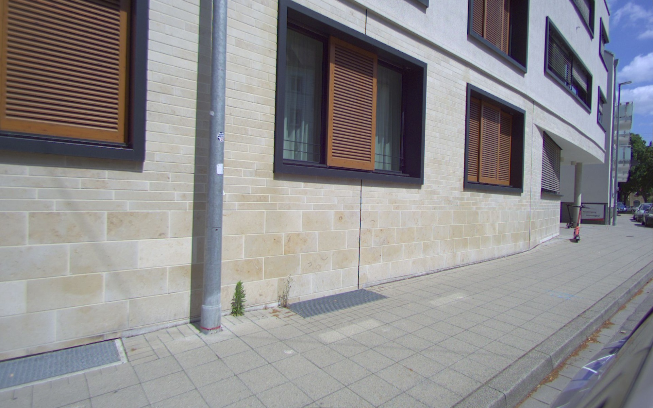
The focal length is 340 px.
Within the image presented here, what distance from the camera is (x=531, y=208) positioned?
9154mm

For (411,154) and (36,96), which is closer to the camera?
(36,96)

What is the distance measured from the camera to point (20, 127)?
289cm

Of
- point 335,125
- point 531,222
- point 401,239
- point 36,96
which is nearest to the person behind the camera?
point 36,96

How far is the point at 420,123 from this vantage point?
19.3 ft

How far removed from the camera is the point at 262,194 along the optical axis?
402cm

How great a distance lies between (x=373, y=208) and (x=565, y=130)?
9.57 m

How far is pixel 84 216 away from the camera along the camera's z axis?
298 centimetres

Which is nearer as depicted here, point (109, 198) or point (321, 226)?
point (109, 198)

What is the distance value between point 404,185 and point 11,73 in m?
4.95

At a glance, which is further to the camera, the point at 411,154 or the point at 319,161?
the point at 411,154

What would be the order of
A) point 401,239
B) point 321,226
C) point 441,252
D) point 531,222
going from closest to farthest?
point 321,226 → point 401,239 → point 441,252 → point 531,222

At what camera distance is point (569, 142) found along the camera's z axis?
12326 mm

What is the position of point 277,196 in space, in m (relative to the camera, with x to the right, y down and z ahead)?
(-0.55, -0.04, 4.14)

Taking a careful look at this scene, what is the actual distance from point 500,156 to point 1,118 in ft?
29.1

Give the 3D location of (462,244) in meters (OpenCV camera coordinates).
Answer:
(2.81, 0.86, 6.79)

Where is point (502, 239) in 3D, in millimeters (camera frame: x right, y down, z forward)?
(4258, 897, 7988)

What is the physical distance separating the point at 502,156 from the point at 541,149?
2.53m

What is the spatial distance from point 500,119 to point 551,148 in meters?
4.57

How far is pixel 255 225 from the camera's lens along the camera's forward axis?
3961mm

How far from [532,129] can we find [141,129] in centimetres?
954

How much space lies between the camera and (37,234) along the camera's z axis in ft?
9.12

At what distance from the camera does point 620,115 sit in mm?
23375
